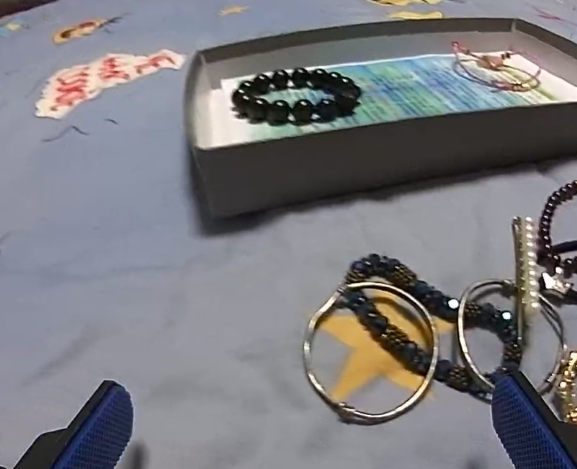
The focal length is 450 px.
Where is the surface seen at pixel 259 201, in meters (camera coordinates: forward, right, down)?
(0.202, -0.013, -0.015)

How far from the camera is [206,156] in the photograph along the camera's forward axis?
18.5 centimetres

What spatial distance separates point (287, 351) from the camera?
0.487 feet

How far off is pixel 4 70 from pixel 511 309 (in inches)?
24.71

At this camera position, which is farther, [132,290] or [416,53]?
[416,53]

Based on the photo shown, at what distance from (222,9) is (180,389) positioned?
600 mm

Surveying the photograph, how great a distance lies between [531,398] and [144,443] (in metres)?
0.11

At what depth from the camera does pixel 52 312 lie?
6.29 inches

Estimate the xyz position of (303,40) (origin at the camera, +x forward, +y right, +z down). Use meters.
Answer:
(0.341, 0.011, -0.157)

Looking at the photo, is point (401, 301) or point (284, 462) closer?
point (284, 462)

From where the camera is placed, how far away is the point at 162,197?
9.10 inches

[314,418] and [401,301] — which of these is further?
[401,301]

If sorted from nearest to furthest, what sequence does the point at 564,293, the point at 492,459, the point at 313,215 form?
the point at 492,459 < the point at 564,293 < the point at 313,215

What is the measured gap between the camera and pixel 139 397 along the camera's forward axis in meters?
0.13

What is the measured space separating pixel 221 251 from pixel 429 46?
28.3 cm

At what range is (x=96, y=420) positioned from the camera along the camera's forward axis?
8.8 centimetres

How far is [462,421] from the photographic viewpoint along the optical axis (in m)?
0.13

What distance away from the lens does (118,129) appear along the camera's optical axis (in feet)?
0.98

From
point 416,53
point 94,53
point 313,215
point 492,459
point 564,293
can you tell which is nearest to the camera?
point 492,459

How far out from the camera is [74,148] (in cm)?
28.4

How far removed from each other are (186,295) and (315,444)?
0.07 meters

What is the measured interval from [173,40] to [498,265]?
1.455 feet

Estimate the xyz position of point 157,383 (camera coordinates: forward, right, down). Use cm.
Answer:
(13.8, -4.3, 4.8)
